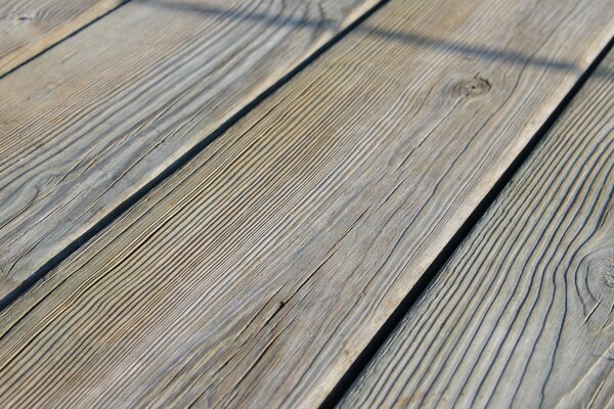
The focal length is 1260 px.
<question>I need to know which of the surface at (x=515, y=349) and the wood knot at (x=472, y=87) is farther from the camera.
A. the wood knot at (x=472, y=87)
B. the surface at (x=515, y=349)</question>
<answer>A</answer>
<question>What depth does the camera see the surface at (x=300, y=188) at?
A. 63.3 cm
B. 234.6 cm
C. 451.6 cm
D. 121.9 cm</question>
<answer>A</answer>
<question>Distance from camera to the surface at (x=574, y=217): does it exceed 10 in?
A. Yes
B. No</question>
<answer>A</answer>
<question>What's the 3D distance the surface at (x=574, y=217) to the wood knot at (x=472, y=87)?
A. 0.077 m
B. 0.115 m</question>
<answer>B</answer>
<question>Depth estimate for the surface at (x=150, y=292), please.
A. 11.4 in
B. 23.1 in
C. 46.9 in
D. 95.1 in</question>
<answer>B</answer>
